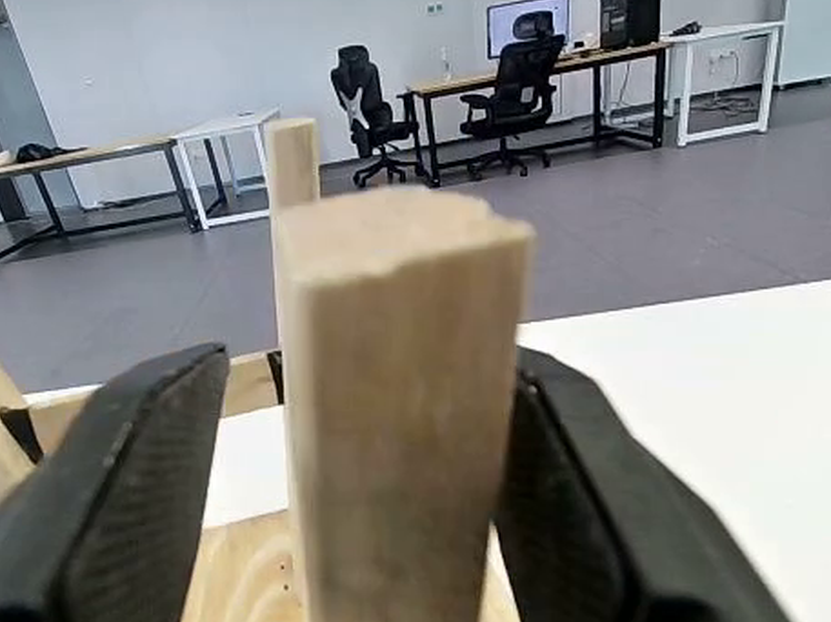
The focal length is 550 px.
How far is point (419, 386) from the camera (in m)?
0.07
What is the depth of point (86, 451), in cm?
6.4
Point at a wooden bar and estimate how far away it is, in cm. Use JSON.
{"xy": [400, 286], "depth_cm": 6.2}
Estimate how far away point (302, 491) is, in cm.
7.2
